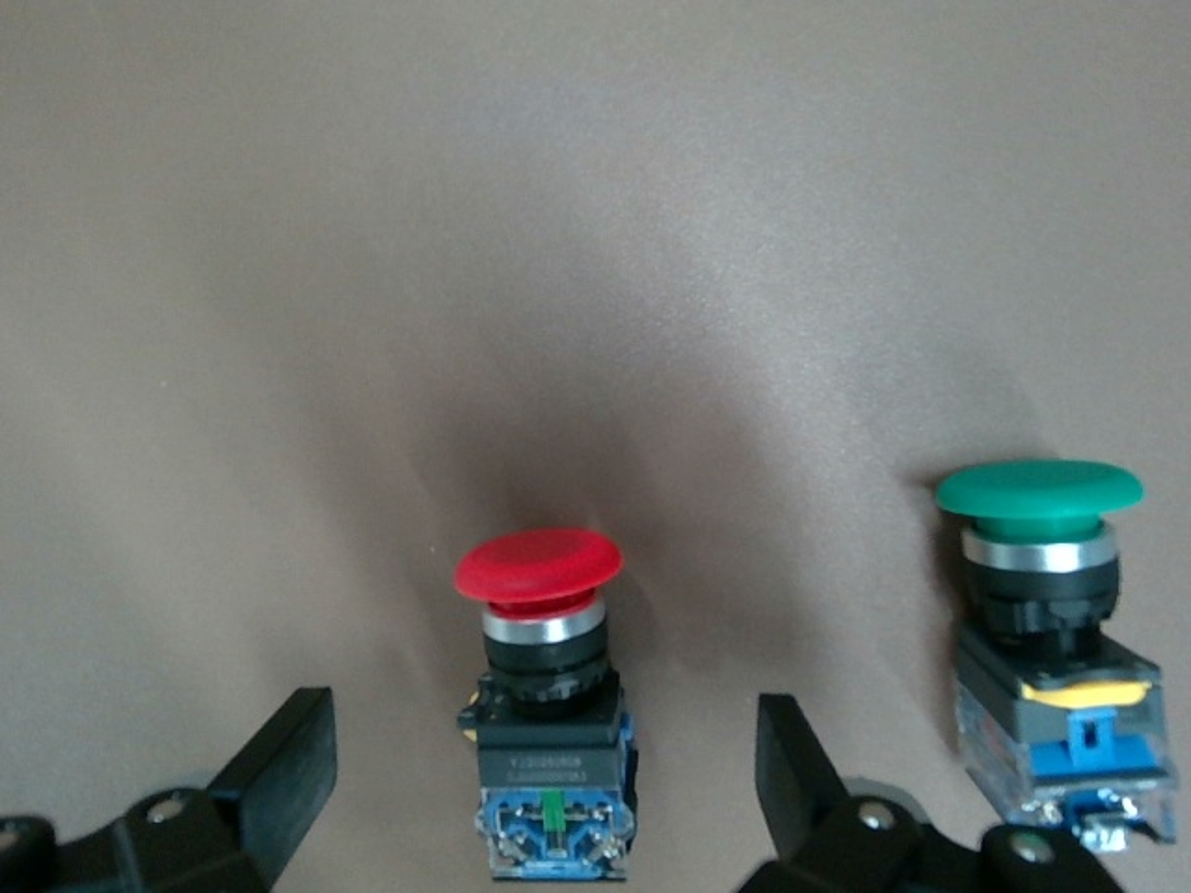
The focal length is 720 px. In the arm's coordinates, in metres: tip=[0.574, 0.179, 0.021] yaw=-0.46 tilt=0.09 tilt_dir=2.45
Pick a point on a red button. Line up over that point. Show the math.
Red button: pixel (540, 696)
Going straight down, the gripper lands at: (552, 711)
Gap right in the picture ≈ -0.002 m
Gap up in the picture ≈ 0.004 m
Picture right, in the arm's axes = (cos(yaw), sin(yaw)) = (cos(-0.46), sin(-0.46)) = (0.896, -0.444)
Picture up, in the arm's axes = (-sin(yaw), cos(yaw)) = (0.444, 0.896)
Move = gap right × picture right + gap up × picture up = -0.002 × (0.896, -0.444) + 0.004 × (0.444, 0.896) = (0.000, 0.004) m
Goal = tip + move = (0.574, 0.179) + (0.000, 0.004) = (0.574, 0.183) m
Length of the move = √(0.000² + 0.004²) = 0.004 m
Already lined up (within 0.02 m)? 0.004 < 0.02, so yes
